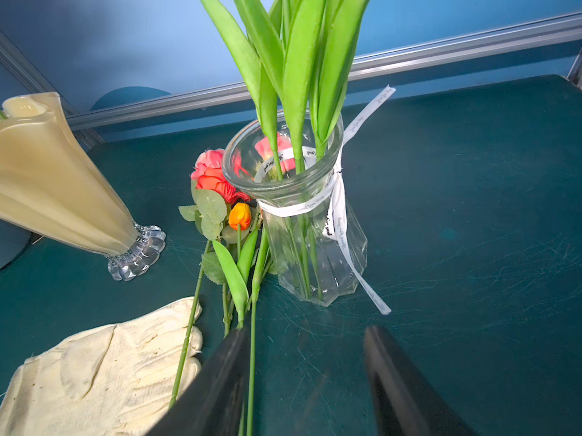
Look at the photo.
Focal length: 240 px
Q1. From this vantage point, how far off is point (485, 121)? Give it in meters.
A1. Roughly 0.394 m.

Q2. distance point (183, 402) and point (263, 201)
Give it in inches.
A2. Roughly 5.4 in.

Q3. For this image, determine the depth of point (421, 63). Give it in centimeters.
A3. Roughly 41.3 cm.

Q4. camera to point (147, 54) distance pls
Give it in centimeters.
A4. Roughly 54.9 cm.

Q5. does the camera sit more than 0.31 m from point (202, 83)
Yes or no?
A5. Yes.

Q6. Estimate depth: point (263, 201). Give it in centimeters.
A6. Roughly 19.2 cm.

